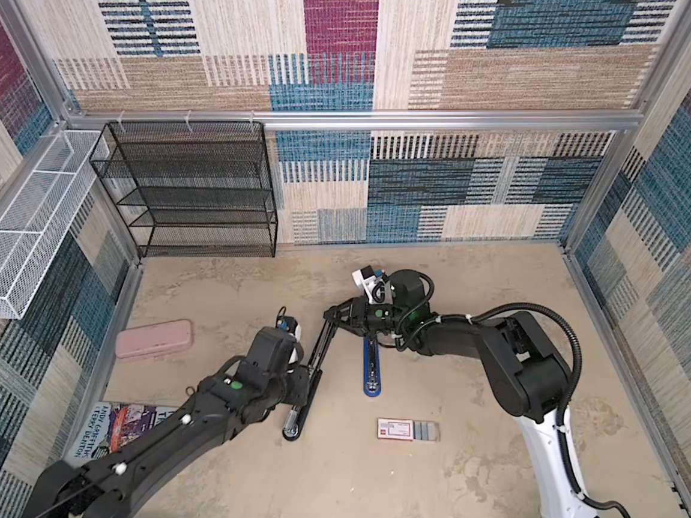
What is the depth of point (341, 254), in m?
1.229
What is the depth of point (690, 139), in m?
0.859
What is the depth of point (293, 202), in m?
1.172
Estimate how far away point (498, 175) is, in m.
1.136
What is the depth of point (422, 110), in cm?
98.7
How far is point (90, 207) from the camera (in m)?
1.072
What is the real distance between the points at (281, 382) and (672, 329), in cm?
79.4
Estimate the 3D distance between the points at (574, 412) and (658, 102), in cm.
66.7
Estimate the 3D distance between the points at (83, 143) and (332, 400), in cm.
74.4
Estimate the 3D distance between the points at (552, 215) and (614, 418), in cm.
55.1
